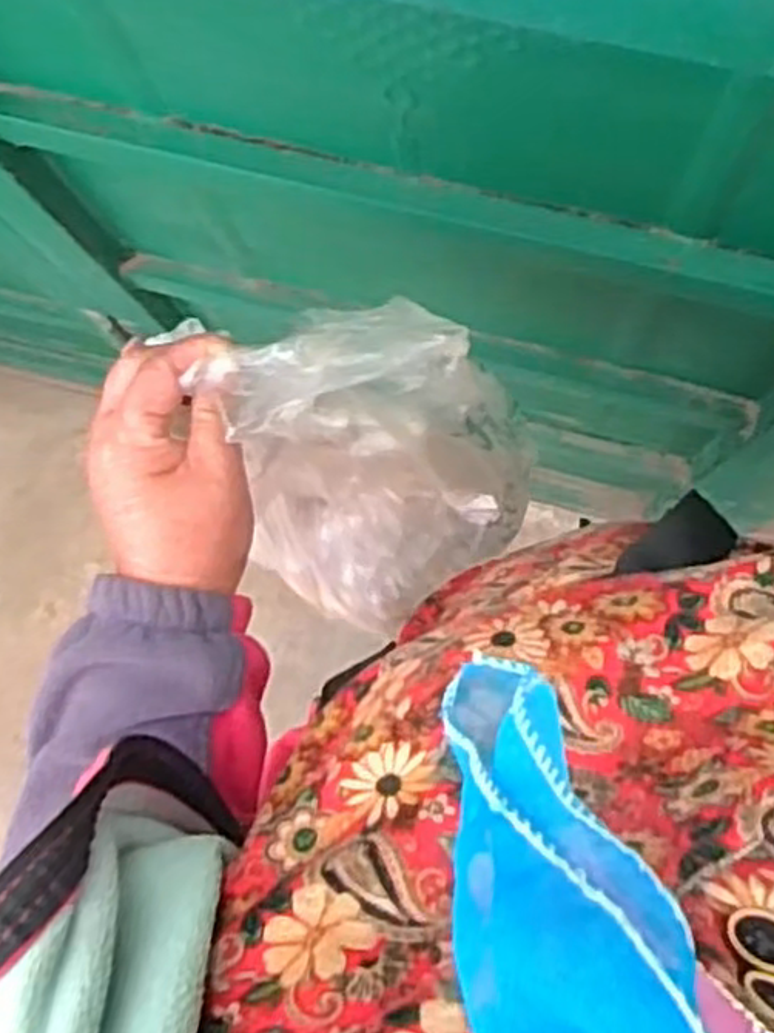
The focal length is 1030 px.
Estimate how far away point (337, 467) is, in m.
0.47
